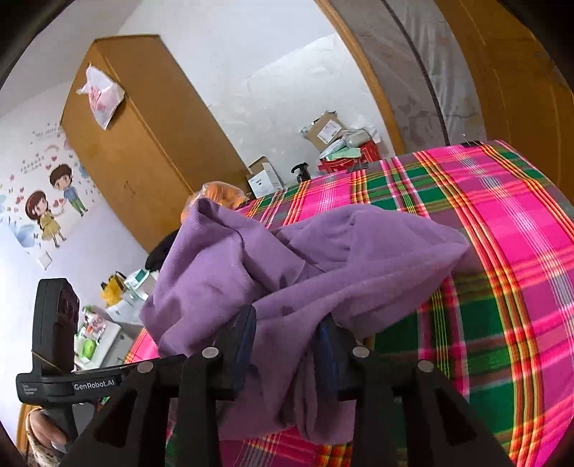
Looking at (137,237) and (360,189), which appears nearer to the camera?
(360,189)

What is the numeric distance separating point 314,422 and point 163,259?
87.7 cm

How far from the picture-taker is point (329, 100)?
102.0 cm

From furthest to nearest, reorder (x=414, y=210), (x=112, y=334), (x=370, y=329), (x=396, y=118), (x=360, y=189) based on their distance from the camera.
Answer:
(x=396, y=118)
(x=112, y=334)
(x=360, y=189)
(x=414, y=210)
(x=370, y=329)

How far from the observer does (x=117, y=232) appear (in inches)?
50.90

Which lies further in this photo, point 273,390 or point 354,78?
point 354,78

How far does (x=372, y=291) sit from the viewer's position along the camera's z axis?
4.68 inches

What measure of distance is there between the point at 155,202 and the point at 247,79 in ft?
3.017

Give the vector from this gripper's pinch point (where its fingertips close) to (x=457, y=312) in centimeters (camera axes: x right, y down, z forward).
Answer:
(14.0, 1.3, 0.5)

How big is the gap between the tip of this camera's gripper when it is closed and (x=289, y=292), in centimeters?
1.7

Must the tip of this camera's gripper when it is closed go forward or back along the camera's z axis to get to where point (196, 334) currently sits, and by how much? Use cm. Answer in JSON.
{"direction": "forward", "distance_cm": 2.7}

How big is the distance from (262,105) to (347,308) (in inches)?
54.56

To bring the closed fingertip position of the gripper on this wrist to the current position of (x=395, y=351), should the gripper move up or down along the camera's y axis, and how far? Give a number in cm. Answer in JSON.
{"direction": "down", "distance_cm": 4.1}

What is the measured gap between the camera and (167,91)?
0.880 metres

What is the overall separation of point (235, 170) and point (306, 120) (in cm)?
55.1

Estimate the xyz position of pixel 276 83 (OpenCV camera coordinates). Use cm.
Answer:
(-5.3, -98.7, 101.3)

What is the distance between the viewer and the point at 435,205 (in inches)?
9.22

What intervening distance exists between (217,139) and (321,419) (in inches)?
57.72

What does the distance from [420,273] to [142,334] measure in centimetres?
48.3

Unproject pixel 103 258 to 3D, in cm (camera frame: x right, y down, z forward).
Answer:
(-129.9, 4.7, 117.7)

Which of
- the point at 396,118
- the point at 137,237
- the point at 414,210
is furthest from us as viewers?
the point at 137,237

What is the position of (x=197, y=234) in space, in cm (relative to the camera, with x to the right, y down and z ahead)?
(-8.5, -1.8, 20.1)

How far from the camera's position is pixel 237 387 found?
0.065m

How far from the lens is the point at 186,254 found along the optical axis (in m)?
0.210

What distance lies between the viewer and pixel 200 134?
109.7 cm

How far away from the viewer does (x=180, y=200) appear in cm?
103.5

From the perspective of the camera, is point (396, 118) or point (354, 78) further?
point (396, 118)
